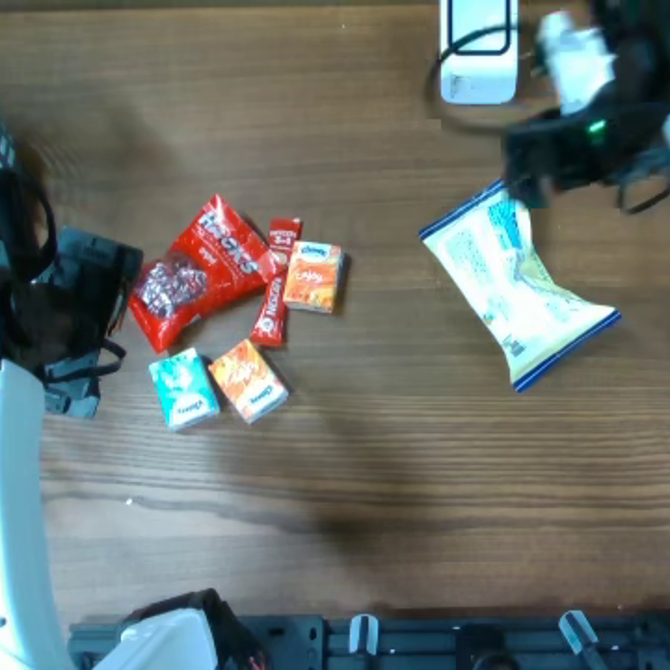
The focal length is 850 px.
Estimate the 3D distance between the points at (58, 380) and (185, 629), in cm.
21.2
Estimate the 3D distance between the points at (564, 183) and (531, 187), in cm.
3.2
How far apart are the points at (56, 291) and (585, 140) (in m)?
0.397
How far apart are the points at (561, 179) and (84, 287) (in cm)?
36.9
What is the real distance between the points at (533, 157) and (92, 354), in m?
0.371
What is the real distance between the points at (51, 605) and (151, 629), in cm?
21.5
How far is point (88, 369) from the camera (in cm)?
63.8
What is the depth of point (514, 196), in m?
0.725
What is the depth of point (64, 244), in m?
0.659
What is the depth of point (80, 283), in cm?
63.5
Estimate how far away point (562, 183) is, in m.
0.653
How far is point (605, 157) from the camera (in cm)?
64.2
